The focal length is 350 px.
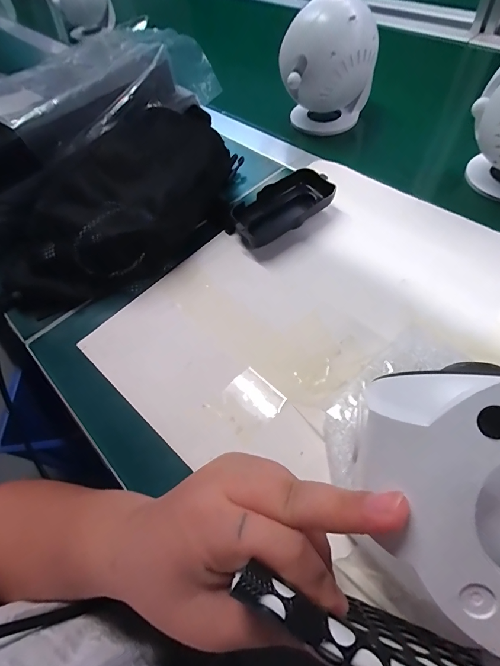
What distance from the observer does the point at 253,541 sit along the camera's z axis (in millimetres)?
129

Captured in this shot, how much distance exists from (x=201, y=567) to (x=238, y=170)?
1.349ft

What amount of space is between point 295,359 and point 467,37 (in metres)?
0.661

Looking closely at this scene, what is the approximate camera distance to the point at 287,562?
12.7 centimetres

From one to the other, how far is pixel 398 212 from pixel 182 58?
1.072 ft

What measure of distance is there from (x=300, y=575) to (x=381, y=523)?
0.039 meters

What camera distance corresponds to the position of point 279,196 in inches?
14.46

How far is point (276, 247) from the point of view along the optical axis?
0.351 m

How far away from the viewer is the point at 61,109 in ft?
1.147

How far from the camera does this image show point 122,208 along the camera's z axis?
12.91 inches

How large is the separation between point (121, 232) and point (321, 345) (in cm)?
21.3

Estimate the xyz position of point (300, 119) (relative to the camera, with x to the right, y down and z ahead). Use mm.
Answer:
(71, -301, 483)

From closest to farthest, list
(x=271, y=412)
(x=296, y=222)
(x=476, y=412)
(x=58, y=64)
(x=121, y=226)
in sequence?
(x=476, y=412)
(x=271, y=412)
(x=121, y=226)
(x=296, y=222)
(x=58, y=64)

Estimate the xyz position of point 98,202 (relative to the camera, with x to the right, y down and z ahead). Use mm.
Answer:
(-143, -123, 328)

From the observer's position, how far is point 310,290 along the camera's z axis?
1.088ft

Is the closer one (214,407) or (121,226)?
(214,407)

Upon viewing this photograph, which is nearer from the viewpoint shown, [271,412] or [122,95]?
[271,412]

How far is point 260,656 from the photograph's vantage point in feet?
0.782

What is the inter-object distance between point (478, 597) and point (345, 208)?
0.330 meters

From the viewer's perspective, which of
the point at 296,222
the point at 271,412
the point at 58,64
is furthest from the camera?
the point at 58,64

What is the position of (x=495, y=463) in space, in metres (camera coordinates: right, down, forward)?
(0.079, 0.042, 0.109)

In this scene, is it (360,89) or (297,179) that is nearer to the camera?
(297,179)

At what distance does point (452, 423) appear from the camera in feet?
0.371
